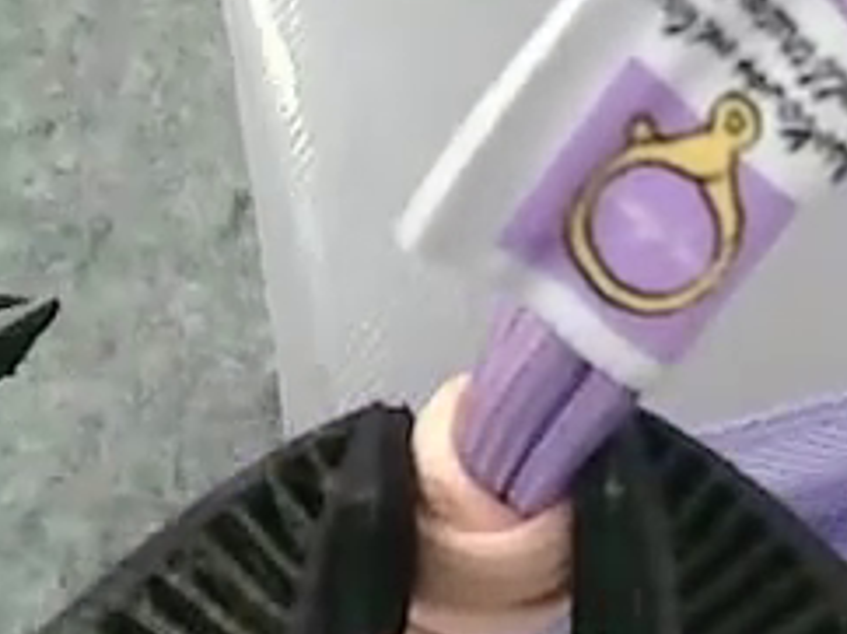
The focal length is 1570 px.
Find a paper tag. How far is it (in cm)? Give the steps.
Pixel: (698, 92)
Endpoints: (535, 35), (767, 244)
Size in pixels = √((767 - 535)² + (244 - 35)²) = 312 px
Physical size ≈ 2.0 cm
Distance = focal length · physical size / size in pixels = 1570 · 2.0 / 312 = 10.1 cm
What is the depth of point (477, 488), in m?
0.125
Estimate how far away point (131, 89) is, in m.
0.301
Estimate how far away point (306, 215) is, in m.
0.284
